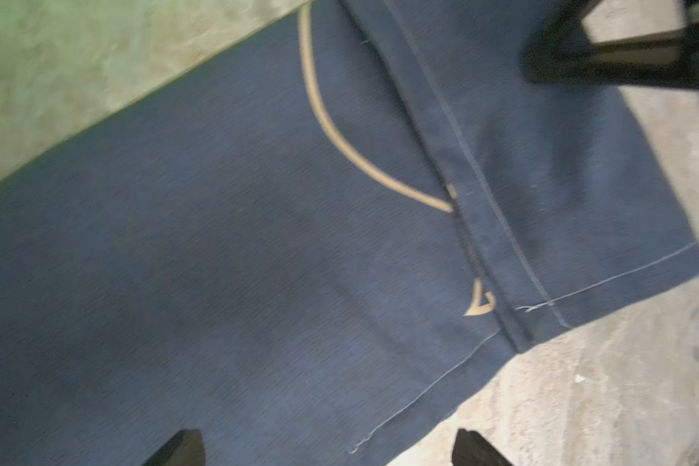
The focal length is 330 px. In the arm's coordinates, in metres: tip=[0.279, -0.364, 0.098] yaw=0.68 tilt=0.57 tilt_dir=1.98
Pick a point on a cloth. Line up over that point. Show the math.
Cloth: pixel (273, 264)
Going straight down, the gripper lands at: (310, 362)
Error right in the image ≈ -0.020 m
Error up in the image ≈ 0.048 m
Image right, in the arm's axes = (cos(yaw), sin(yaw)) = (cos(0.68), sin(0.68)) = (0.778, 0.629)
Image up, in the arm's axes = (-sin(yaw), cos(yaw)) = (-0.629, 0.778)
Move = error right × image right + error up × image up = -0.020 × (0.778, 0.629) + 0.048 × (-0.629, 0.778) = (-0.046, 0.025) m
Goal = tip + move = (0.279, -0.364) + (-0.046, 0.025) = (0.233, -0.339) m
Length of the move = √((-0.046)² + 0.025²) = 0.052 m
Already lined up (within 0.02 m)? 0.052 ≥ 0.02, so no
